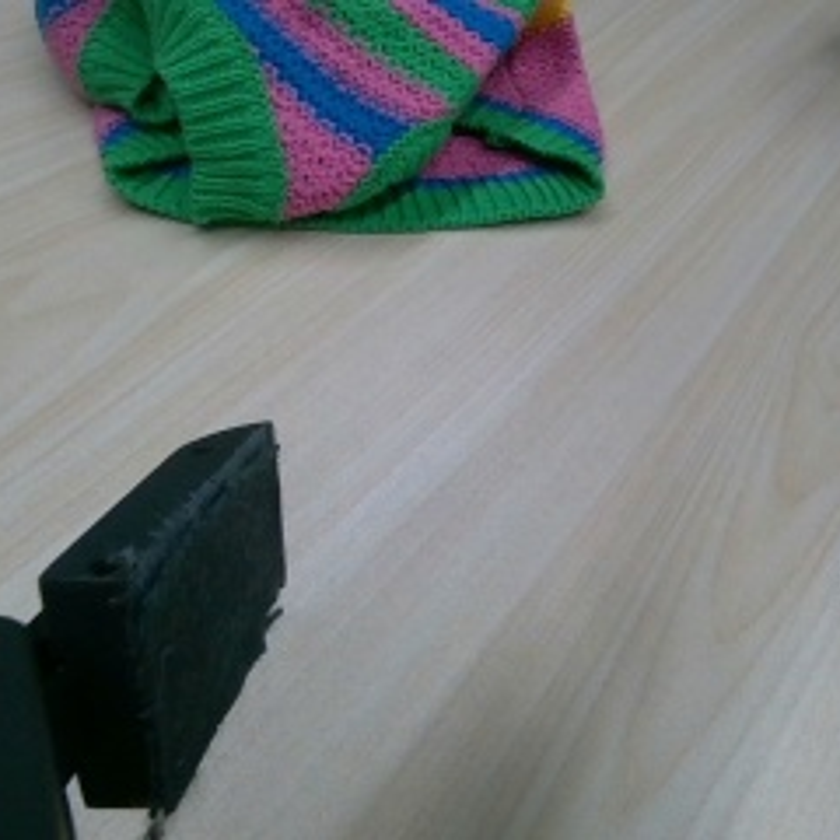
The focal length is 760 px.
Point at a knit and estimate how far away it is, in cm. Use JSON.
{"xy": [344, 113], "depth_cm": 21.2}
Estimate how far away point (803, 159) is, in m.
0.284
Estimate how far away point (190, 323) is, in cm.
19.4
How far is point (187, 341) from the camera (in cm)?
19.0
